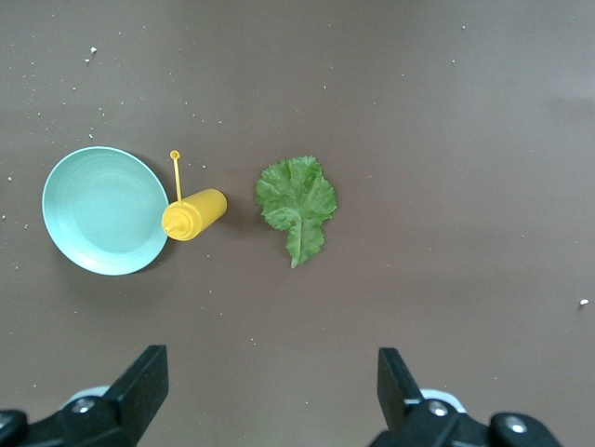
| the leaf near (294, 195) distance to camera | 54.3cm. |
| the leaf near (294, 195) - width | 10.8cm. |
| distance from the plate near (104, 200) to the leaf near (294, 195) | 29.8cm. |
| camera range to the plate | 56.0cm. |
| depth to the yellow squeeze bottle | 42.7cm. |
